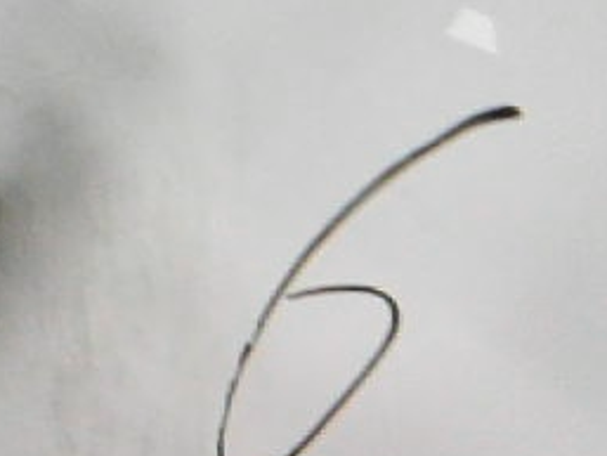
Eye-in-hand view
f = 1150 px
Question: Say the depth of the spot at pixel x=303, y=242. Report lengths in millimeters. Reply in plain English.
Answer: Roughly 279 millimetres.

Question: how far away is the spot at pixel x=187, y=360 from the camera in this shot
Report lengths in millimeters. Reply in plain English.
Answer: Estimated at 302 millimetres.

Question: Quick one: depth of the spot at pixel x=353, y=131, in millimeters? Reply in plain English.
Answer: It's about 271 millimetres away.

